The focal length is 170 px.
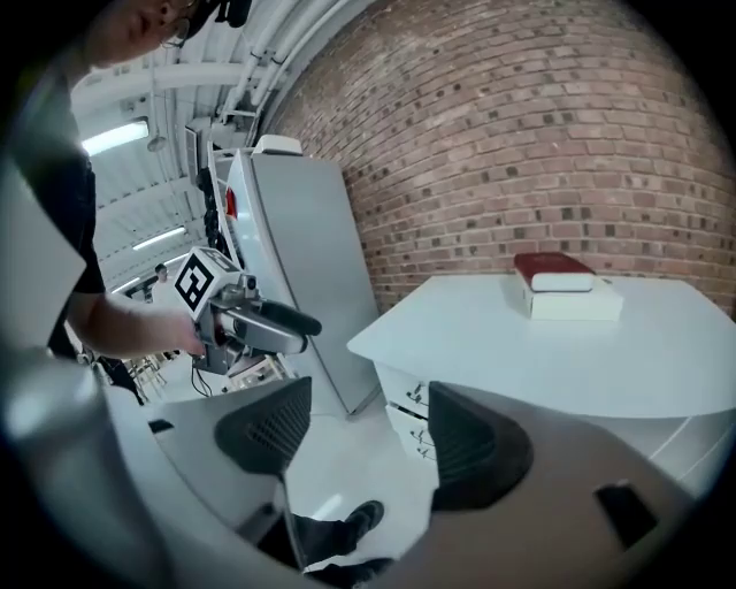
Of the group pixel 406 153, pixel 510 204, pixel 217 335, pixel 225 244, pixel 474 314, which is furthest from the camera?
pixel 225 244

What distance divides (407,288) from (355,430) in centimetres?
92.0

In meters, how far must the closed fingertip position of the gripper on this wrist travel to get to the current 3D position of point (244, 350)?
0.201

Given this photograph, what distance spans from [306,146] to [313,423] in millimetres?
2015

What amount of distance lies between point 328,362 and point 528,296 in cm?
87.9

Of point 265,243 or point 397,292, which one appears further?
point 397,292

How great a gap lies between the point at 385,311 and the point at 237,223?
3.465ft

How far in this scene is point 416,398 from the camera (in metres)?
0.451

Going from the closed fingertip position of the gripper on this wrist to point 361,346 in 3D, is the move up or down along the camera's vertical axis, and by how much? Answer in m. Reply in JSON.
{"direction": "down", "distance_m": 0.082}

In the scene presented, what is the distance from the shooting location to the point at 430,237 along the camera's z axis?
793mm

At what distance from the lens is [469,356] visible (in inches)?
12.11

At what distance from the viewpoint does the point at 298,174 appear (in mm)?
698

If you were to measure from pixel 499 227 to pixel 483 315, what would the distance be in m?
0.421

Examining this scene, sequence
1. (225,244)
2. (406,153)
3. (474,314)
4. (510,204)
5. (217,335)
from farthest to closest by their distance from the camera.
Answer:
(225,244) > (406,153) > (510,204) > (474,314) > (217,335)

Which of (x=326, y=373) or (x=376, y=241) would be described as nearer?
(x=326, y=373)

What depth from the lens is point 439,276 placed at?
0.822m

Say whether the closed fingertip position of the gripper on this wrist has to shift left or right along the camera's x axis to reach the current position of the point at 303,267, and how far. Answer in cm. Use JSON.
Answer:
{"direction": "left", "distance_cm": 29.8}

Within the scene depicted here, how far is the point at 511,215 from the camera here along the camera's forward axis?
528mm

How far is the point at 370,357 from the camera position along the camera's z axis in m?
0.398

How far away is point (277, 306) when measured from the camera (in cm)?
24.9

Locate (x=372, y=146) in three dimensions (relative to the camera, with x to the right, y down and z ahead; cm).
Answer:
(1.1, -79.2, 75.9)

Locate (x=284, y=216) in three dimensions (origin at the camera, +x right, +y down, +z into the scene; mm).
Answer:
(-371, -342, 674)

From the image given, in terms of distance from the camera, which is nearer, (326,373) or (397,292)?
(326,373)

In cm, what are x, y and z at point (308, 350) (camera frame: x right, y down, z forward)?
(-29.3, 26.3, 78.5)

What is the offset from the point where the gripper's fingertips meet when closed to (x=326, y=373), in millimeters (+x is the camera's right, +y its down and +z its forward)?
(-225, 359, 751)

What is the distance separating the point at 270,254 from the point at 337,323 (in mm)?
477

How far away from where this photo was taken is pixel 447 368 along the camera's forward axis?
298 mm
